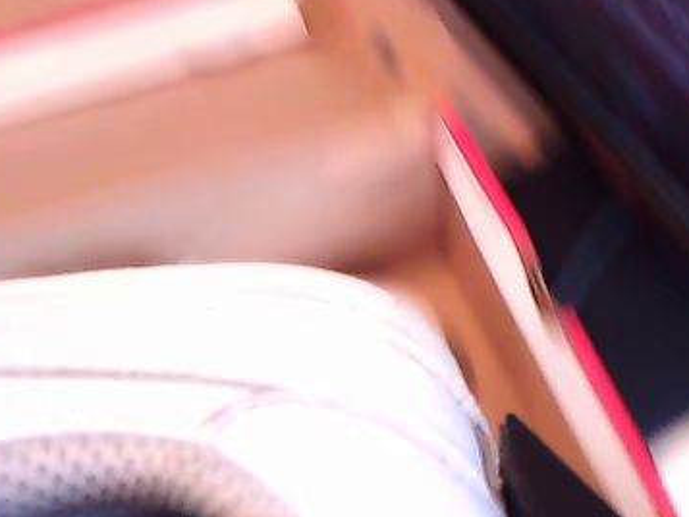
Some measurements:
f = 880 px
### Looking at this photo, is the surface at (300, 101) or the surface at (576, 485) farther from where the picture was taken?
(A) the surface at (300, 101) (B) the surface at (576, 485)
(A) the surface at (300, 101)

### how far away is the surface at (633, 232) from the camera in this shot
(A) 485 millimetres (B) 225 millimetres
(A) 485 millimetres

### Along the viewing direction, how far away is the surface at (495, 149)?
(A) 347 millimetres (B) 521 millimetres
(B) 521 millimetres

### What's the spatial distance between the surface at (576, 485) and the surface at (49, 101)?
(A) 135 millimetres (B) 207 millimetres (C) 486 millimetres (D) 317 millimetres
(C) 486 millimetres

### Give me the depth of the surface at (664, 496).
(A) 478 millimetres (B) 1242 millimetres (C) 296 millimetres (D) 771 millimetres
(C) 296 millimetres

